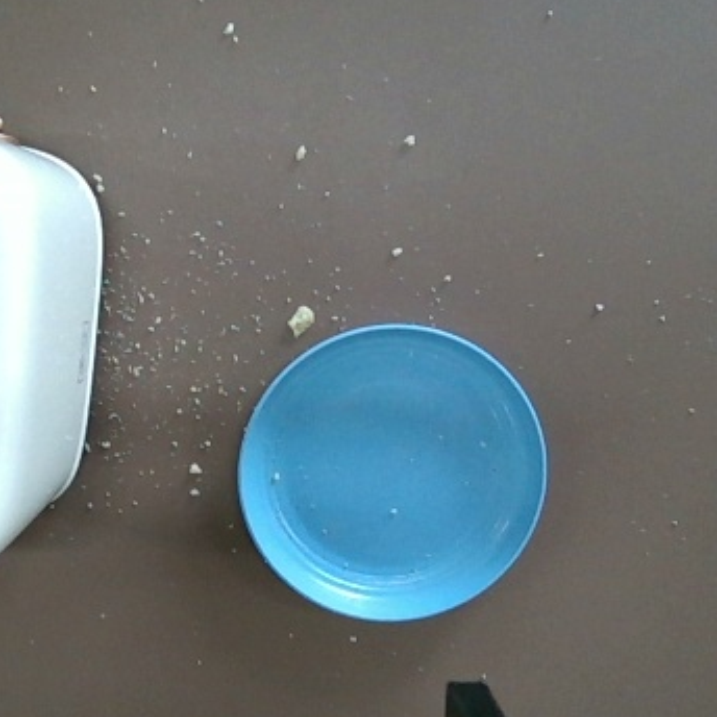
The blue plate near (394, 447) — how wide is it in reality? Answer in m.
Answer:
approximately 0.196 meters
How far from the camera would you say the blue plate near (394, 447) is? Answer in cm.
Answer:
approximately 53.2 centimeters
